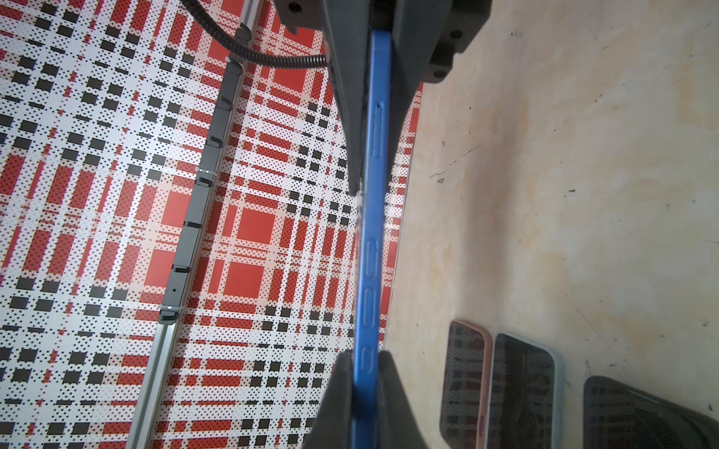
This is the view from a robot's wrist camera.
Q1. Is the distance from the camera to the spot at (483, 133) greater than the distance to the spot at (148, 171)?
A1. Nope

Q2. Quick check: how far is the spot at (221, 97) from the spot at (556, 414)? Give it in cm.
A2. 69.5 cm

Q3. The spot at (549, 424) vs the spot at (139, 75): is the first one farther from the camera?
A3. Nope

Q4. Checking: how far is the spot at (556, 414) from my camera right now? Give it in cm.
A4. 22.2 cm

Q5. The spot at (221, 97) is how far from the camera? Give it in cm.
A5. 53.4 cm

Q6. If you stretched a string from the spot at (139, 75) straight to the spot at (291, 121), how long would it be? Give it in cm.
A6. 30.7 cm

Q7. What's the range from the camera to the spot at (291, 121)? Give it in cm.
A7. 62.3 cm

